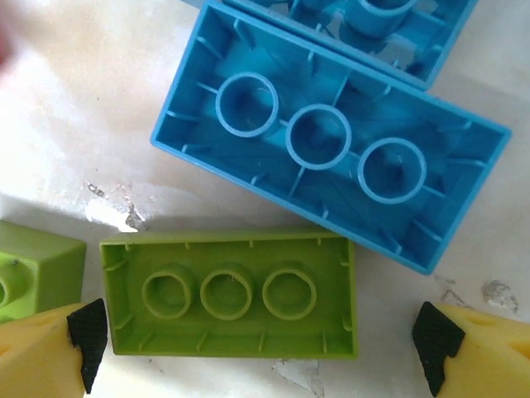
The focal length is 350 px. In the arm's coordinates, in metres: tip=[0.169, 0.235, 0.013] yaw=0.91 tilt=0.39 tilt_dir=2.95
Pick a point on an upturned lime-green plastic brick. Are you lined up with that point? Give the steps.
Upturned lime-green plastic brick: pixel (231, 294)
Going straight down, the gripper lands at: (260, 320)
Error right in the picture ≈ -0.008 m
Error up in the picture ≈ 0.007 m
Picture right, in the arm's axes = (cos(yaw), sin(yaw)) = (cos(0.91), sin(0.91)) = (0.614, 0.790)
Picture up, in the arm's axes = (-sin(yaw), cos(yaw)) = (-0.790, 0.614)
Move = error right × picture right + error up × picture up = -0.008 × (0.614, 0.790) + 0.007 × (-0.790, 0.614) = (-0.010, -0.002) m
Target = tip + move = (0.169, 0.235) + (-0.010, -0.002) = (0.159, 0.233) m
Distance to move = √((-0.010)² + (-0.002)²) = 0.010 m
Lined up (within 0.02 m)? 0.010 < 0.02, so yes
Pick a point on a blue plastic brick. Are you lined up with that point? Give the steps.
Blue plastic brick: pixel (328, 142)
Going straight down, the gripper lands at: (260, 320)
Error right in the picture ≈ 0.017 m
Error up in the picture ≈ 0.048 m
Picture right, in the arm's axes = (cos(yaw), sin(yaw)) = (cos(0.91), sin(0.91)) = (0.614, 0.790)
Picture up, in the arm's axes = (-sin(yaw), cos(yaw)) = (-0.790, 0.614)
Move = error right × picture right + error up × picture up = 0.017 × (0.614, 0.790) + 0.048 × (-0.790, 0.614) = (-0.027, 0.043) m
Target = tip + move = (0.169, 0.235) + (-0.027, 0.043) = (0.142, 0.278) m
Distance to move = √((-0.027)² + 0.043²) = 0.051 m
Lined up (within 0.02 m)? 0.051 ≥ 0.02, so no
